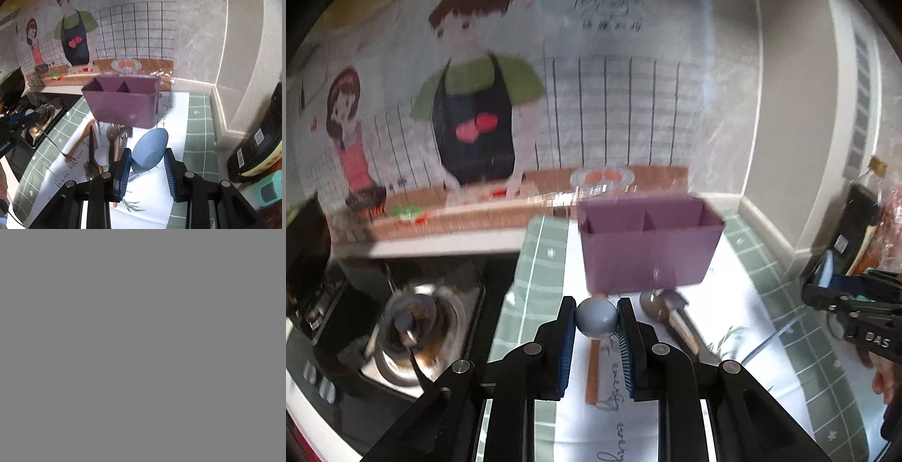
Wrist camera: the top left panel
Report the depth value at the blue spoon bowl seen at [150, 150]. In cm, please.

11.0

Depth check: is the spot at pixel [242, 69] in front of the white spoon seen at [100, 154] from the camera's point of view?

Yes

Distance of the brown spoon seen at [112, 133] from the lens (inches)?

12.2

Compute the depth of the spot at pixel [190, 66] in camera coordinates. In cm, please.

34.7

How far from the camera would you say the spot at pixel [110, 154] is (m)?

0.264

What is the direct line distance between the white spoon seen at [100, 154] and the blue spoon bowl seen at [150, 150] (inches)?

7.9

